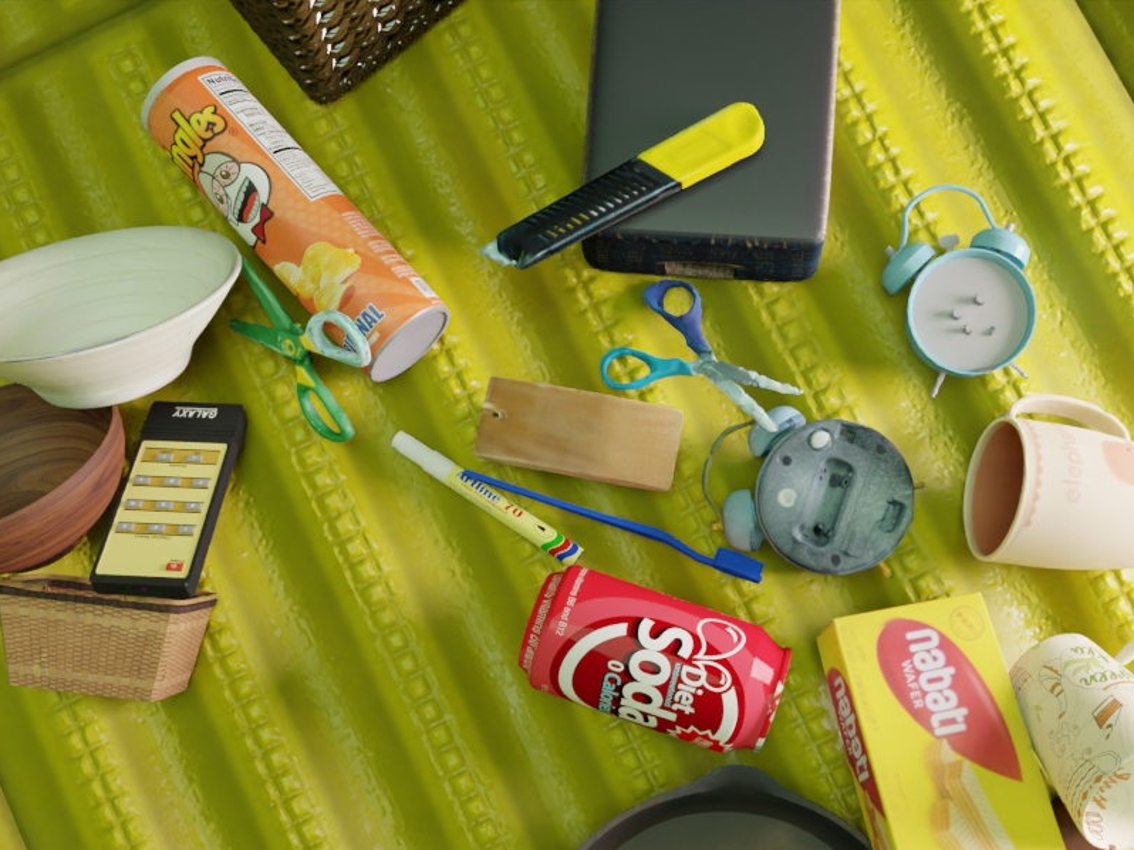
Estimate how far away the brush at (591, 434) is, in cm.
77.0
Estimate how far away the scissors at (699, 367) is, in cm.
76.5
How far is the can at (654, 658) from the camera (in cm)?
73.6
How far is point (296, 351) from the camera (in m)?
0.760
